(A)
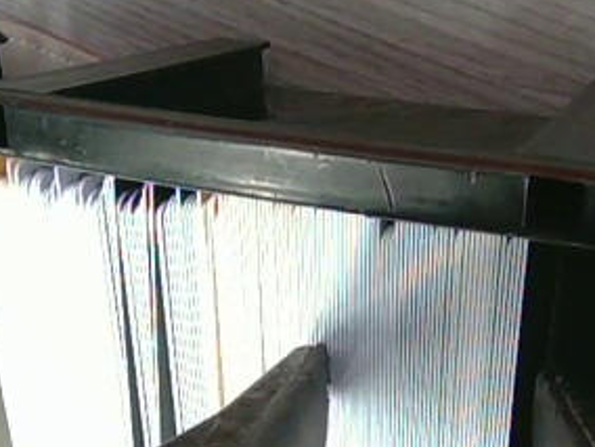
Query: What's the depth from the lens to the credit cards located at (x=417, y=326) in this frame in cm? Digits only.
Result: 13.5
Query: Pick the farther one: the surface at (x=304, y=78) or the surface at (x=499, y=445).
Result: surface at (x=304, y=78)
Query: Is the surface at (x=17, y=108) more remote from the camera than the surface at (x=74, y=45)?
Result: no
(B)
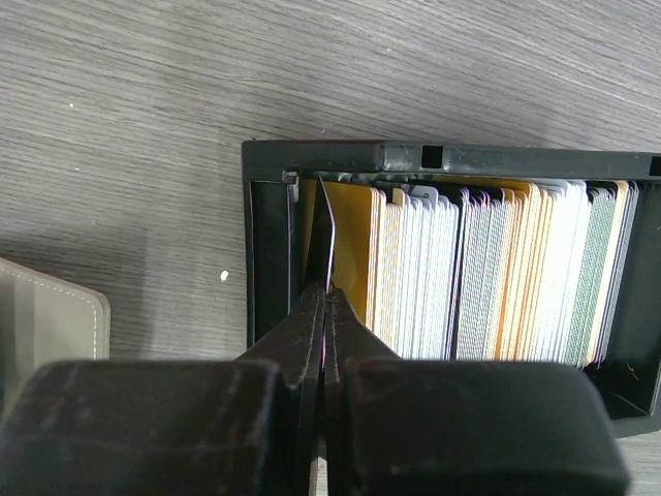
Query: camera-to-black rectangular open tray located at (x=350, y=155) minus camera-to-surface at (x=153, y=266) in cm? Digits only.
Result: -6.5
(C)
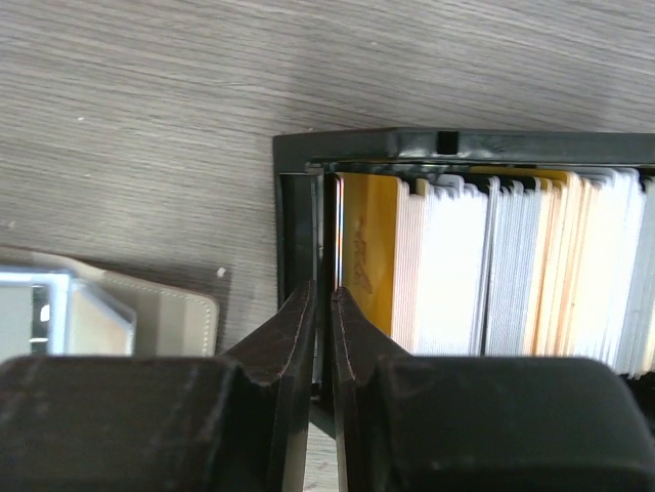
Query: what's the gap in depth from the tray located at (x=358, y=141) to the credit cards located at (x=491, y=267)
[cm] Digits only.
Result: 2.8
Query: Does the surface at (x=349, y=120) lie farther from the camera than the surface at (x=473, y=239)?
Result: yes
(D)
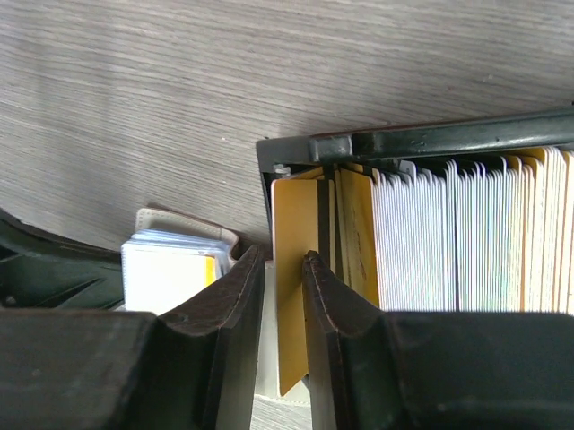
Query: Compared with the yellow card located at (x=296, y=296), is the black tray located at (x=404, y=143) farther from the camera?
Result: no
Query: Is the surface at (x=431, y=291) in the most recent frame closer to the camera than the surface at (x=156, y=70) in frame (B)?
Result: yes
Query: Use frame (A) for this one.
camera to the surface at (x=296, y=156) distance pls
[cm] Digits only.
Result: 11.8
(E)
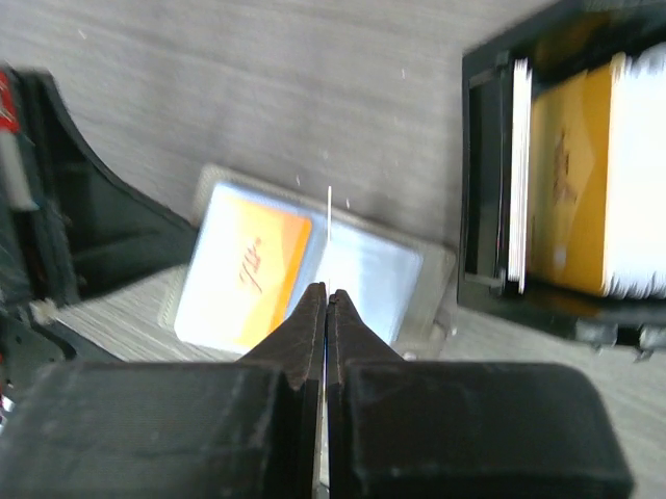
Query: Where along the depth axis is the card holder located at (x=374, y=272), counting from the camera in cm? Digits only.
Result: 21.6
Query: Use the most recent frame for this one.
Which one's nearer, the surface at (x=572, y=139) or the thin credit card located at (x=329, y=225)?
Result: surface at (x=572, y=139)
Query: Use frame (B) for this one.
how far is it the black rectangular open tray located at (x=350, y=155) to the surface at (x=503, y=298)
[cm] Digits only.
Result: 9.5
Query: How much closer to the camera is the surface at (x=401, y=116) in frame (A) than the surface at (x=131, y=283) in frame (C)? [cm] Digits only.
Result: 2.7
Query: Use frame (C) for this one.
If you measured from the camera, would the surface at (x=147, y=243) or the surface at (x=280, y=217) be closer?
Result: surface at (x=280, y=217)
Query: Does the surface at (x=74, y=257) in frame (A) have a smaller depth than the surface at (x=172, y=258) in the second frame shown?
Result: yes
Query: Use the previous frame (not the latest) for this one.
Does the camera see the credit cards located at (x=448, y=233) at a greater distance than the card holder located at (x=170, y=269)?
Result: no
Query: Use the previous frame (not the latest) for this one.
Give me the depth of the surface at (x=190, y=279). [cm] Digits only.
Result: 21.4
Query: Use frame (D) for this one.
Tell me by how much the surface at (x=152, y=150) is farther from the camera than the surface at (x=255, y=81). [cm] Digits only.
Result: 3.1
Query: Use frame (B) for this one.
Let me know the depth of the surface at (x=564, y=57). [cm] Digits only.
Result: 21.0
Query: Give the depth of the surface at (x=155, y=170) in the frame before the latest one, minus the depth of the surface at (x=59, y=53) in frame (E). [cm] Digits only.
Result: -7.4
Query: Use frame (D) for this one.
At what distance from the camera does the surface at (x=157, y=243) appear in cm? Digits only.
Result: 21.1
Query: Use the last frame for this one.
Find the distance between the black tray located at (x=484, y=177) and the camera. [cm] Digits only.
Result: 17.8
